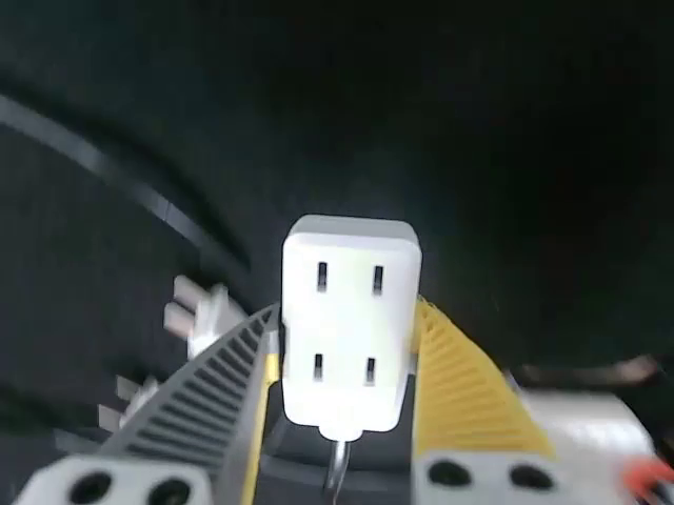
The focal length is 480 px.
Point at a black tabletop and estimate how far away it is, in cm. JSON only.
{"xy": [507, 127], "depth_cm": 16.2}
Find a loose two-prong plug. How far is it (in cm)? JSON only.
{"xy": [198, 308], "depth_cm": 18.0}
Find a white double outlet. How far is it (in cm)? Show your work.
Location: (349, 262)
Opposite edges: (283, 324), (411, 335)
Span in pixels = sqrt((411 - 283)**2 + (335 - 324)**2) = 128 px
Actual span ~ 3.2 cm
Depth = focal length * actual span / span in pixels = 480 * 3.2 / 128 = 12.0 cm
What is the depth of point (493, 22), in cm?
14.7
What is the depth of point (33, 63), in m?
0.15
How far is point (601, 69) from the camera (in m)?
0.15
